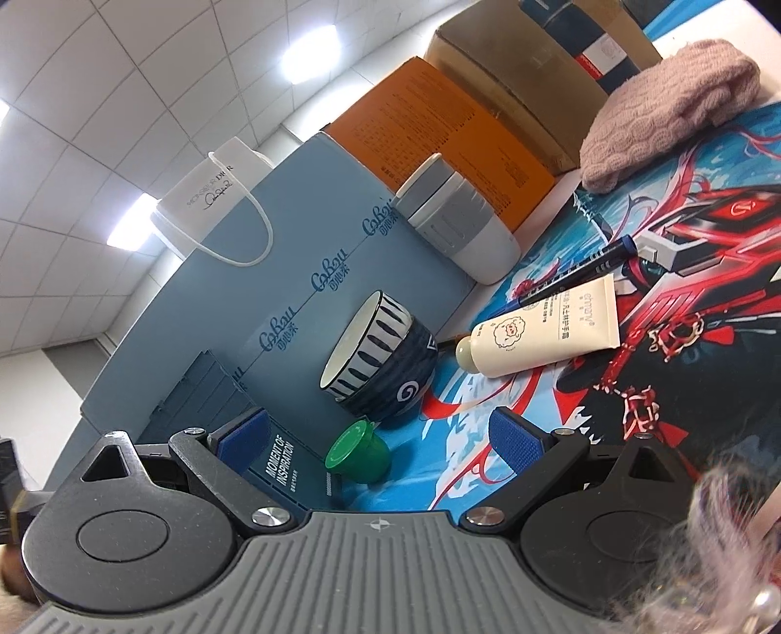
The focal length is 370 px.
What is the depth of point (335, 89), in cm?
378.5
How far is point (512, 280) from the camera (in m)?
0.35
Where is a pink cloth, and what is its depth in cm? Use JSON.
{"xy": [638, 133], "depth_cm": 22.8}
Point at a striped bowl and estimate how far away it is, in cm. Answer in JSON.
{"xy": [380, 324], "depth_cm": 30.6}
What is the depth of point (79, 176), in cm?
167.9
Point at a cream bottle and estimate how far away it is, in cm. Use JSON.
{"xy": [567, 324], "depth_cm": 18.6}
